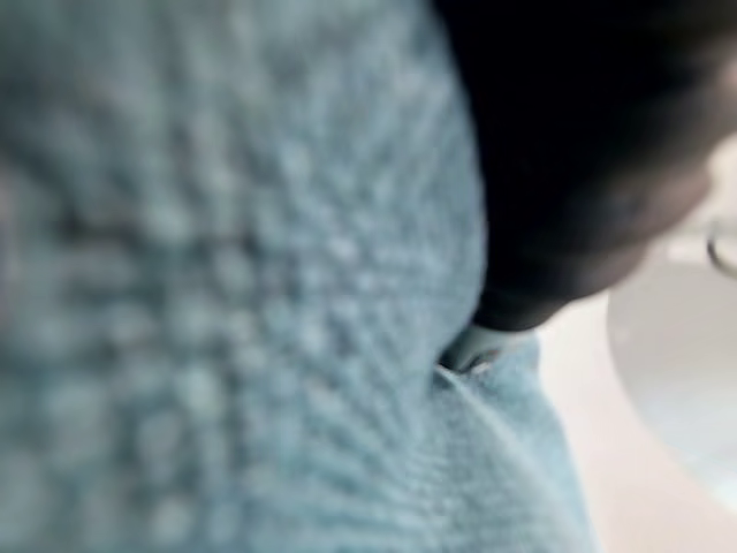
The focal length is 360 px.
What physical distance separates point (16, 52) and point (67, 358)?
0.03 metres

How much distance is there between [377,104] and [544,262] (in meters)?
0.04

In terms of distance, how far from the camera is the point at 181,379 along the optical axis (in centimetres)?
3.9

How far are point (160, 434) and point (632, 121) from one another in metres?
0.07

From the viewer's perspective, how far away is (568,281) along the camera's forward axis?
0.07 m

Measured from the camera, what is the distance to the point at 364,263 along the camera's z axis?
5.2 centimetres

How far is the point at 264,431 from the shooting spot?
4.2 centimetres

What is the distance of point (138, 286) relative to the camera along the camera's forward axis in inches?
1.44

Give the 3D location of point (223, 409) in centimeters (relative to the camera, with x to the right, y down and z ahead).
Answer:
(-1.7, 1.2, 4.0)

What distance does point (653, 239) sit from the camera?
0.209 feet

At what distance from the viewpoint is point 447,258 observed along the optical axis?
0.207ft

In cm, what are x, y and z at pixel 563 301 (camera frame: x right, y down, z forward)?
(3.9, 0.1, 7.5)

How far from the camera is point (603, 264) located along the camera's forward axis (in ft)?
0.21

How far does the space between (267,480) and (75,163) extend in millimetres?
38

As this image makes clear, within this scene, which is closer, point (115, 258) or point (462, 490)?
point (115, 258)

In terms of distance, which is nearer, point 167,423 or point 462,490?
point 167,423

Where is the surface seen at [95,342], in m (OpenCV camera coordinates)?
(-0.027, 0.004, 0.035)

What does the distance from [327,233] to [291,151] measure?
1.1 centimetres

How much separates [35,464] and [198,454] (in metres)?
0.01

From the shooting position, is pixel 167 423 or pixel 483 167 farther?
pixel 483 167

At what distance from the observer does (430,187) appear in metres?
0.06
